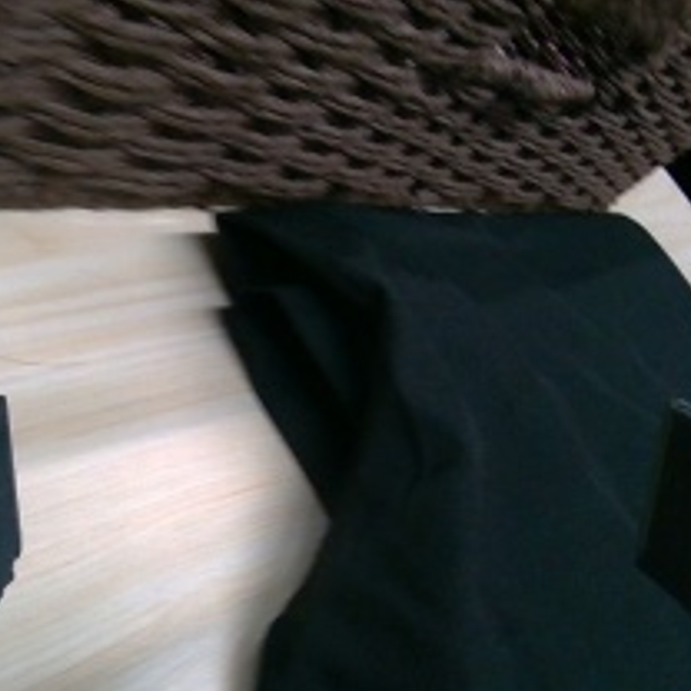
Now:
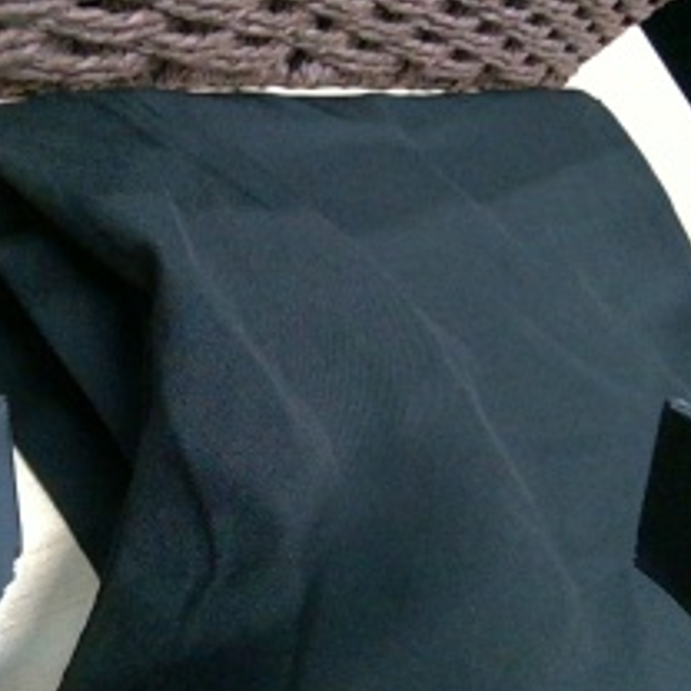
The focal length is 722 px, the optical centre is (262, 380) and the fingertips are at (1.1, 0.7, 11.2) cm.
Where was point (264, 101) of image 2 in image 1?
[405, 213]
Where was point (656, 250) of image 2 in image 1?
[686, 333]
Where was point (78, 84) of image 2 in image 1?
[288, 199]
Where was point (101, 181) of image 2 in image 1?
[341, 249]
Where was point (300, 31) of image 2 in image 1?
[422, 168]
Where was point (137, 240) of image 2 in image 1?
[371, 283]
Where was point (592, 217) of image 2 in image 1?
[636, 305]
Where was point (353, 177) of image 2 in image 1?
[467, 264]
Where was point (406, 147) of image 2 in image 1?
[497, 247]
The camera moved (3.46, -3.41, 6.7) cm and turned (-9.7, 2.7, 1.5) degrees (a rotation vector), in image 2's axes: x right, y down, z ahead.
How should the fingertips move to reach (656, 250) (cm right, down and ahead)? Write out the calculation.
Match in image 1: (686, 333)
Lens distortion: small
Without the rotation = (686, 333) rotated by (9.7, -2.7, -1.5) degrees = (649, 200)
Disparity in y = 200 - 250 = -50 px
Pixels from centre = 200 - 380 = -180 px
Depth = (focal length · move down - pixels from centre · move ahead) / disparity = (722 · (-3.41) - (-180) · 6.7) / (-50) = (-2462.02 - (-1206)) / (-50) = -1256.02 / (-50) = 25.1 cm
Right of the camera ≈ 13.9 cm
Down from the camera ≈ -4.5 cm
Offset = (right, down, depth) - fingertips = (13.9, -4.5, 25.1) - (1.1, 0.7, 11.2) = (12.8, -5.2, 13.9) cm
Between the fingers? no
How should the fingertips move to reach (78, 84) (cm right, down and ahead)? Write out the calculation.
Match in image 1: (288, 199)
Lens distortion: small
Without the rotation = (288, 199) rotated by (9.7, -2.7, -1.5) degrees = (248, 62)
Disparity in x = 248 - 78 = 170 px
Pixels from centre = 248 - 262 = -14 px
Depth = (focal length · move right - pixels from centre · move ahead) / disparity = (722 · 3.46 - (-14) · 6.7) / 170 = (2498.12 - (-93.8)) / 170 = 2591.92 / 170 = 15.2 cm
Right of the camera = (x - centre x) · depth / focal length = (78 - 262) · 15.2 / 722 = -3.9 cm
Down from the camera = (y - centre y) · depth / focal length = (84 - 380) · 15.2 / 722 = -6.2 cm
Offset = (right, down, depth) - fingertips = (-3.9, -6.2, 15.2) - (1.1, 0.7, 11.2) = (-5.0, -6.9, 4.0) cm
Between the fingers? no
